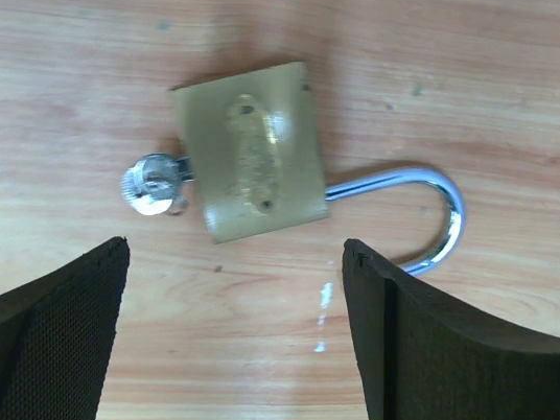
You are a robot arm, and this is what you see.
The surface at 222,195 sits 176 mm from the camera.
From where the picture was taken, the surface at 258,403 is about 250 mm away.
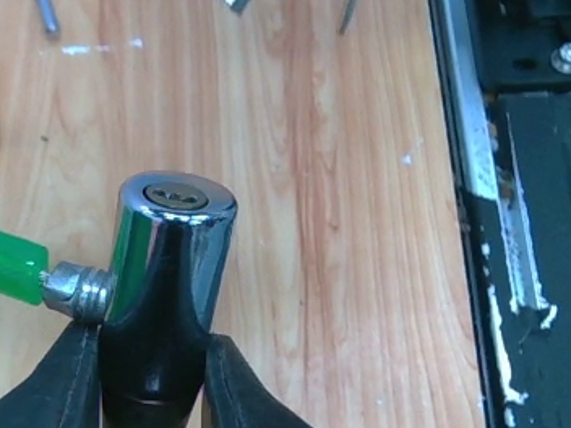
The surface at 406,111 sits 346 mm from the camera.
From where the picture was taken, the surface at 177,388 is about 128 mm away.
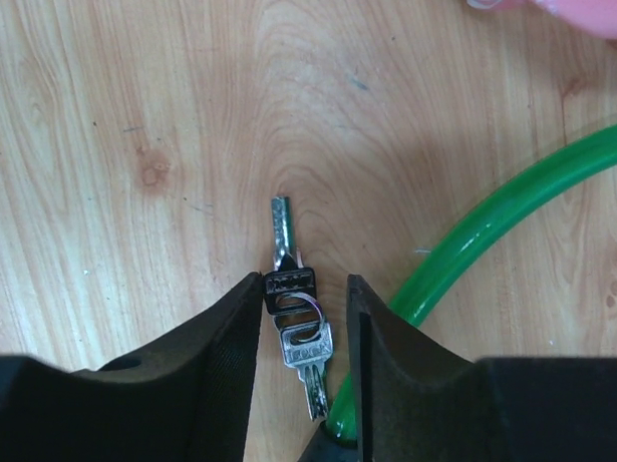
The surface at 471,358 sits 156 mm from the camera.
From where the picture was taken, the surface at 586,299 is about 150 mm away.
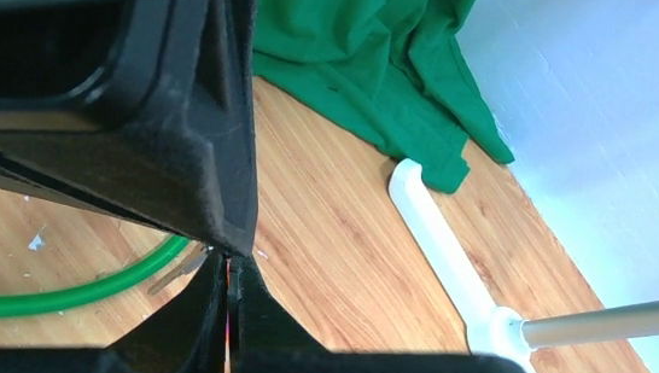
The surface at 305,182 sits 440 mm from the camera.
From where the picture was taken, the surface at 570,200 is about 652 mm away.
